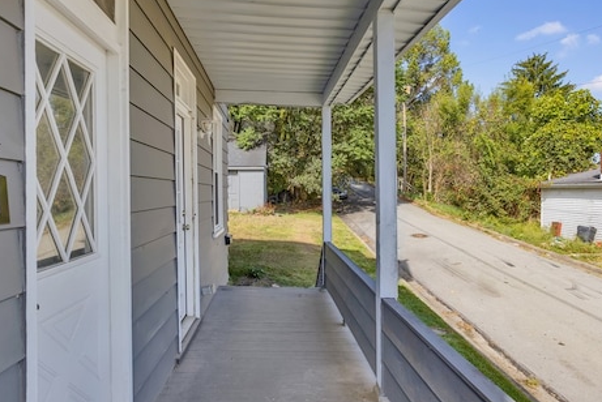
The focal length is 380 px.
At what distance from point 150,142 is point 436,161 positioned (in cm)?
1999

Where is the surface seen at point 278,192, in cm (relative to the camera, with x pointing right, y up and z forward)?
(-121, 47, 2026)

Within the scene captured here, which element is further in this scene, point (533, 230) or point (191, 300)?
point (533, 230)

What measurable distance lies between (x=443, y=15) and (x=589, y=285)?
8.57 m

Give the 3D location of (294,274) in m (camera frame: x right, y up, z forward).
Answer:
(-0.14, -1.51, 7.76)

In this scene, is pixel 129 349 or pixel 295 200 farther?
pixel 295 200

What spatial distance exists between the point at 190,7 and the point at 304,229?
454 inches

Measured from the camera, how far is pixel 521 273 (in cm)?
894

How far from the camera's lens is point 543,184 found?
15.2 metres

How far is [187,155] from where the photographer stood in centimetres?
354

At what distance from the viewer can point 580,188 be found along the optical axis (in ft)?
44.9

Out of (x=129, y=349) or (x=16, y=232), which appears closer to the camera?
(x=16, y=232)

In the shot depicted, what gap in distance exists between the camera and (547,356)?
189 inches

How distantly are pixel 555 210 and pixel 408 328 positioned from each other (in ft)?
52.1

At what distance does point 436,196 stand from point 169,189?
19192mm

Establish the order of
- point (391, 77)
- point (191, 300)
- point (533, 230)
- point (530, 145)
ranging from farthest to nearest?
point (530, 145) → point (533, 230) → point (191, 300) → point (391, 77)

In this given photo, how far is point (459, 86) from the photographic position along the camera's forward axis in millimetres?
23777

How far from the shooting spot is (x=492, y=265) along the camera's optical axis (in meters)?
9.50

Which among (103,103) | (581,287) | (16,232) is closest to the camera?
(16,232)

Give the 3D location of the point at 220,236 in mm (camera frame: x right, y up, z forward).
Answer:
(-1196, -525, 5540)

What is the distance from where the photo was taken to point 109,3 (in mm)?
1769

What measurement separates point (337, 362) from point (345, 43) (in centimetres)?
266

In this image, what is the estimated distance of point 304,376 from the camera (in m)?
2.74
